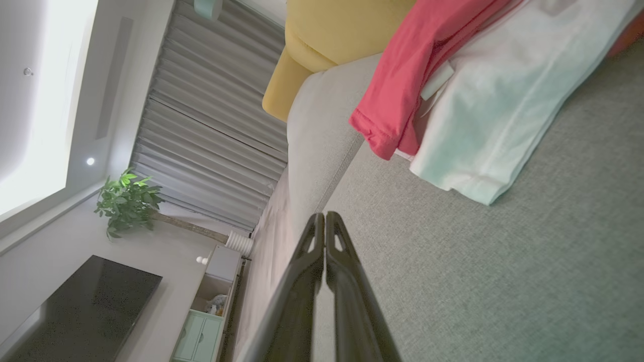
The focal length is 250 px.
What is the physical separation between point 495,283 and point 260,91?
3.68 meters

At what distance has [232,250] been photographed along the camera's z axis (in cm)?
312.7

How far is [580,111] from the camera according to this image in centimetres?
12.3

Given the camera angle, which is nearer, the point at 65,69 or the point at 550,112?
the point at 550,112

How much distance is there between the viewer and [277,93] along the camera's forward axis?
2.61m

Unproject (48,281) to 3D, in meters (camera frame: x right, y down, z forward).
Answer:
(-2.458, 0.725, 2.106)

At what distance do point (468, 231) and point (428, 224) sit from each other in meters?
0.03

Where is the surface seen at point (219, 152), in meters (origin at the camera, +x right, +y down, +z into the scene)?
(-1.494, -0.710, 3.613)

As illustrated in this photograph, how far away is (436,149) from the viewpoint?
6.58 inches

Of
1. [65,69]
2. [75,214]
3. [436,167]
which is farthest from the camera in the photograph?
[75,214]

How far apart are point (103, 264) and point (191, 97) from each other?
2.23m

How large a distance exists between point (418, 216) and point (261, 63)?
3627 mm

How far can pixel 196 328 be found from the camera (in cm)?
211.0

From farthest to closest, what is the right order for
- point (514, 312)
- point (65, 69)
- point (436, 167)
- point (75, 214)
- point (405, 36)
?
1. point (75, 214)
2. point (65, 69)
3. point (405, 36)
4. point (436, 167)
5. point (514, 312)

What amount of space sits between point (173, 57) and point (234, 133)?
1.16 meters

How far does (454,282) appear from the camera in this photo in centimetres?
15.1

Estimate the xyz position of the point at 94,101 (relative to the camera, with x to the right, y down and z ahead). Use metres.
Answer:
(-2.590, -1.142, 2.729)

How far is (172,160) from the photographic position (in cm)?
358.0

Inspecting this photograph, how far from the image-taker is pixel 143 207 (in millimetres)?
3014

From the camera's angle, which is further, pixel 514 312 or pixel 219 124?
pixel 219 124

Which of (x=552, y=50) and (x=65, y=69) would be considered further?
(x=65, y=69)

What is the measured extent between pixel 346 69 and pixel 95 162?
12.630 feet

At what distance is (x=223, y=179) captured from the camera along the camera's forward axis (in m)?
3.79
